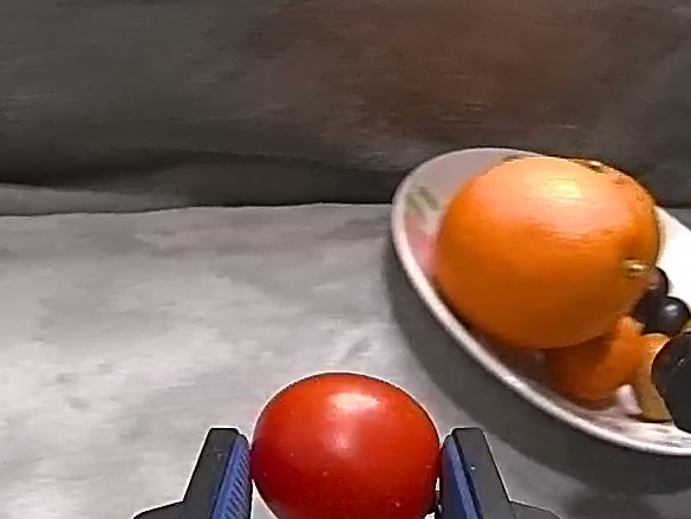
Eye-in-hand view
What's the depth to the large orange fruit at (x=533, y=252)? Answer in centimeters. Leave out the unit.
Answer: 21.6
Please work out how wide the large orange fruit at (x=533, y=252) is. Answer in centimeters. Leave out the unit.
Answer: 7.3
